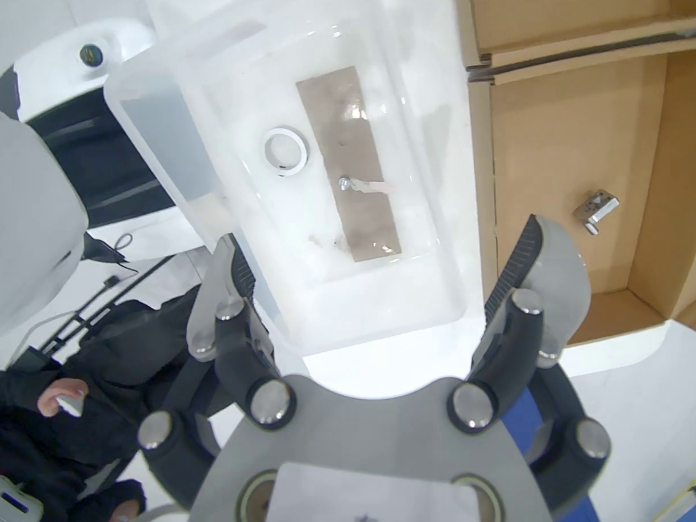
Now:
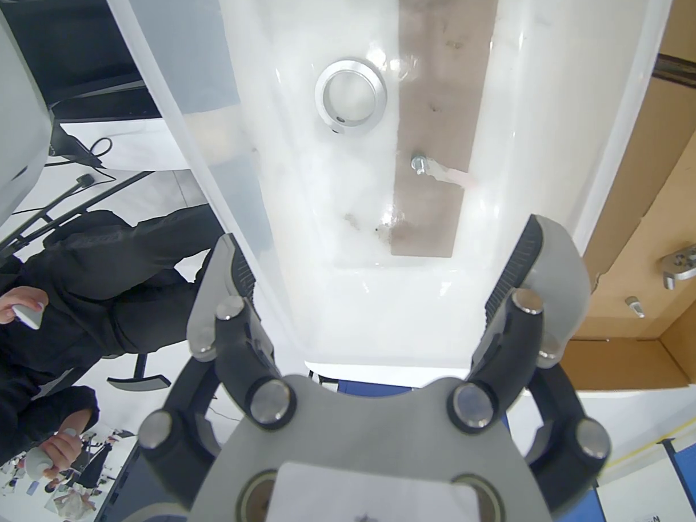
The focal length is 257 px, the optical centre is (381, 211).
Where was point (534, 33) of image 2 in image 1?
[385, 83]
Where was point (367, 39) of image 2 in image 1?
[284, 113]
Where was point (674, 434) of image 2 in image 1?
out of view
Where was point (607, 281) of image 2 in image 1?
hidden
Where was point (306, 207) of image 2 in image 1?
[278, 237]
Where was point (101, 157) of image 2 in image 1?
[124, 251]
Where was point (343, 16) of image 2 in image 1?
[265, 104]
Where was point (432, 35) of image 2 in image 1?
[323, 100]
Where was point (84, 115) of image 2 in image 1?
[106, 218]
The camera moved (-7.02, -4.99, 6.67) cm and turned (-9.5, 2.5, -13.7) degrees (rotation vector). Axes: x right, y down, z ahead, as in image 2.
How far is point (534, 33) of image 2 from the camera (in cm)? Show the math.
Match in image 1: (385, 83)
Lens distortion: small
With the camera's turn undone = (385, 83) rotated by (9.5, -2.5, 13.7) degrees = (412, 29)
Disparity in x = 412 − 534 = -122 px
Pixels from centre = 412 − 381 = 31 px
Depth = (focal length × move right − pixels from centre × move ahead) ÷ disparity = (257 × (-7.02) − 31 × 6.67) ÷ (-122) = (-1804.14 − 206.77) ÷ (-122) = -2010.91 ÷ (-122) = 16.5 cm
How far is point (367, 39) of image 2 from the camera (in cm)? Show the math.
Match in image 1: (284, 113)
Lens distortion: small
With the camera's turn undone = (284, 113) rotated by (9.5, -2.5, 13.7) degrees = (296, 34)
Disparity in x = 296 − 367 = -71 px
Pixels from centre = 296 − 381 = -85 px
Depth = (focal length × move right − pixels from centre × move ahead) ÷ disparity = (257 × (-7.02) − (-85) × 6.67) ÷ (-71) = (-1804.14 − (-566.95)) ÷ (-71) = -1237.19 ÷ (-71) = 17.4 cm
